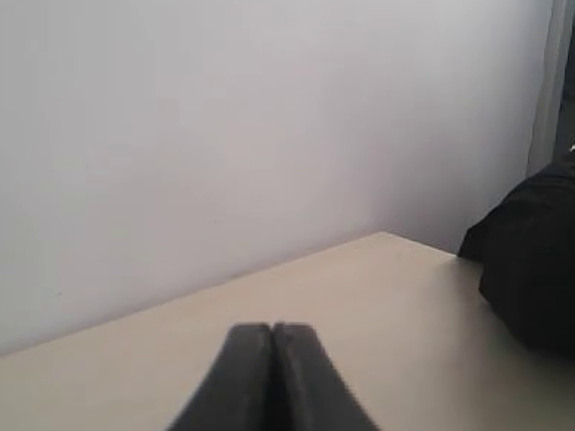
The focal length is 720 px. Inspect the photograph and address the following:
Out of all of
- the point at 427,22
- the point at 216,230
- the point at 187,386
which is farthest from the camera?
the point at 427,22

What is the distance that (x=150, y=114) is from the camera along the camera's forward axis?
2.423 feet

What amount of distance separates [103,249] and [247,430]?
0.697 m

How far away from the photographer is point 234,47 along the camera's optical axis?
2.582ft

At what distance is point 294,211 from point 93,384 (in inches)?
14.76

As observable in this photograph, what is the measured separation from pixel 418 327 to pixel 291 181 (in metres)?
0.249

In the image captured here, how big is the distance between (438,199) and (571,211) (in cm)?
53.7

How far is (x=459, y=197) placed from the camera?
1254mm

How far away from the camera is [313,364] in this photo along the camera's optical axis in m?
0.102

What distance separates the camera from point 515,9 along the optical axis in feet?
3.877

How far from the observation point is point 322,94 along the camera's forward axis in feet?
2.992

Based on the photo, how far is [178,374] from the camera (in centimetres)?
68.9

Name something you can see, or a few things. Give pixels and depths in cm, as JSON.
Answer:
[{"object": "black sleeve", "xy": [568, 246], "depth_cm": 65.2}]

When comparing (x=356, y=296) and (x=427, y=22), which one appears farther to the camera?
(x=427, y=22)

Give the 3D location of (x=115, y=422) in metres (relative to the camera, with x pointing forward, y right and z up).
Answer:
(0.611, -0.143, -0.172)

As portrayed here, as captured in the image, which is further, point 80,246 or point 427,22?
point 427,22

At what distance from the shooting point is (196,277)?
0.863 m

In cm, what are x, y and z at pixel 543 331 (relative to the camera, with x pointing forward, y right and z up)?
(68.1, 23.5, -10.6)
